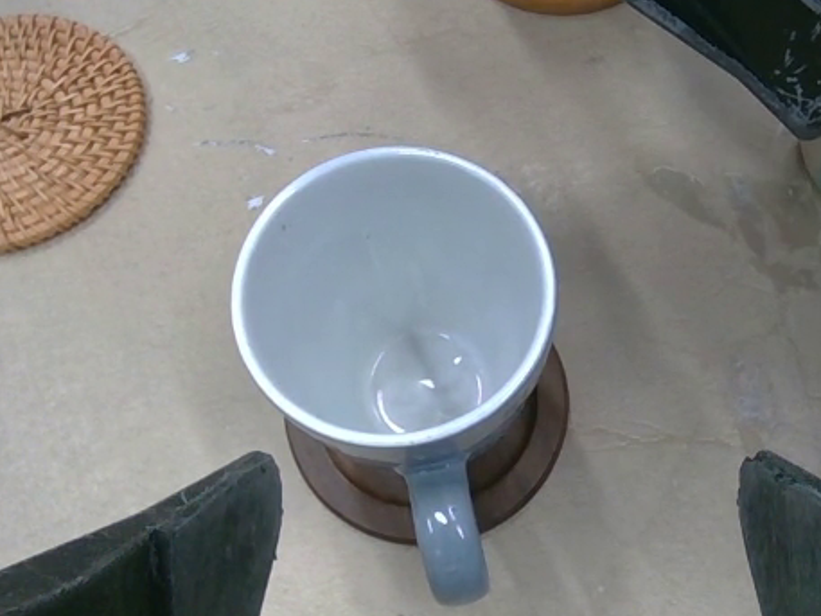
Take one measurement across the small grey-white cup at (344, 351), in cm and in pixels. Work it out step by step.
Real size ~ 6.2 cm
Edge pixels: (234, 323), (525, 399)
Apparent size = sqrt((525 - 234)**2 + (399 - 323)**2) = 301 px
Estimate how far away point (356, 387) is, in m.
0.234
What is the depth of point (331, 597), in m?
0.236
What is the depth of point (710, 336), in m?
0.263
